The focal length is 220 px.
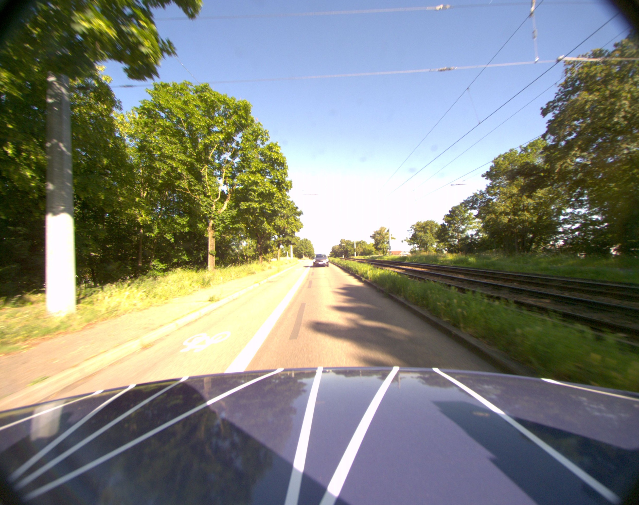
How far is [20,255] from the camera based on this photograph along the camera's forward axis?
308 inches

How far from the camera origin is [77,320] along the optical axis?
551cm

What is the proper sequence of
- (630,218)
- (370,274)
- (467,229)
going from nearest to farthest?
(370,274) < (630,218) < (467,229)

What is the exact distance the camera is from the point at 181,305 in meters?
7.48

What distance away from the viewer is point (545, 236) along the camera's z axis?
25252 millimetres

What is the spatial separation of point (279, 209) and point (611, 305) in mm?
15628

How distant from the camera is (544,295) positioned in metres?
6.72

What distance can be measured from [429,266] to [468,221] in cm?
2539

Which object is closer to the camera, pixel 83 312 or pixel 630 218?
pixel 83 312

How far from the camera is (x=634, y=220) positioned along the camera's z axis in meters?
12.4

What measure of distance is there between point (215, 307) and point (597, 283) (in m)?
13.5

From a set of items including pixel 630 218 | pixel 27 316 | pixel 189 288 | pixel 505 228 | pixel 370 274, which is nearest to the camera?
pixel 27 316

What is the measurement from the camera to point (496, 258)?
2265 cm

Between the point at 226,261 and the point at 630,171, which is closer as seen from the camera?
the point at 630,171

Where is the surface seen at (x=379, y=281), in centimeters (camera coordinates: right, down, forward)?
(250, 115, 963)

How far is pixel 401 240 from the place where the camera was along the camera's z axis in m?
59.6

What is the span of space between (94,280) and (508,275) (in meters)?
21.9

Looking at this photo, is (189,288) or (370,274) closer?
(189,288)

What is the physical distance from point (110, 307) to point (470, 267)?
59.8 feet

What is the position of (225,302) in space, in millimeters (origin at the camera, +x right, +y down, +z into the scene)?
(-3333, 1679, 7875)

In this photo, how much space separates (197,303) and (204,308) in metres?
0.78

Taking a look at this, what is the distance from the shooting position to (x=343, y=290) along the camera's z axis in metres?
9.96

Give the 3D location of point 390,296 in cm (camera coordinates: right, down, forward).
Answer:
(231, 137, 748)
